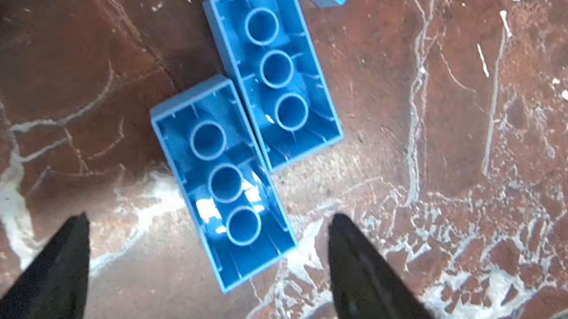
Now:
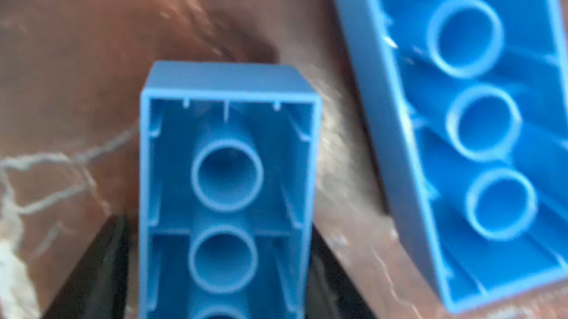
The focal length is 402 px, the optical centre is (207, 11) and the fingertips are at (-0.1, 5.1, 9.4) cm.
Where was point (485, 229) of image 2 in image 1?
[285, 126]
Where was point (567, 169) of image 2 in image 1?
[318, 89]
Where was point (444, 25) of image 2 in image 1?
[250, 20]
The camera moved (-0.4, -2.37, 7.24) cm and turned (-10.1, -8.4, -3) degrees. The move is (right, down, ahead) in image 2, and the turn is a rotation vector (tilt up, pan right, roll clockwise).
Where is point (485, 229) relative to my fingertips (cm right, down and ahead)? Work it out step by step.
Match in image 1: (285, 126)
Lens distortion: small
Without the rotation = (285, 126) rotated by (10.1, 8.4, 3) degrees = (340, 61)
Disparity in y = 61 - 229 = -168 px
Pixels from centre = 61 - 11 = 50 px
Depth = (focal length × move down - pixels from centre × move ahead) / disparity = (402 × (-2.37) - 50 × 7.24) / (-168) = (-952.74 - 362) / (-168) = -1314.74 / (-168) = 7.8 cm
Right of the camera ≈ 5.5 cm
Down from the camera ≈ 4.0 cm
From the fingertips = (right, down, depth) - fingertips = (5.5, 4.0, 7.8) - (-0.1, 5.1, 9.4) = (5.6, -1.1, -1.6) cm
If I closed now, would that point be between the fingertips? no
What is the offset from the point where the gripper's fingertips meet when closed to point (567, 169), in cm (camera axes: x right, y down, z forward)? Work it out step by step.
Match in image 1: (318, 89)
Lens distortion: small
Without the rotation = (318, 89) rotated by (10.1, 8.4, 3) degrees = (379, 27)
Disparity in x = 379 - 567 = -188 px
Pixels from centre = 379 - 207 = 172 px
Depth = (focal length × move right - pixels from centre × move ahead) / disparity = (402 × (-0.4) - 172 × 7.24) / (-188) = (-160.8 - 1245.28) / (-188) = -1406.08 / (-188) = 7.5 cm
Right of the camera = (x - centre x) × depth / focal length = (567 - 207) × 7.5 / 402 = 6.7 cm
Down from the camera = (y - centre y) × depth / focal length = (169 - 11) × 7.5 / 402 = 2.9 cm
From the fingertips = (right, down, depth) - fingertips = (6.7, 2.9, 7.5) - (-0.1, 5.1, 9.4) = (6.8, -2.2, -1.9) cm
If I closed now, would that point be between the fingertips? no
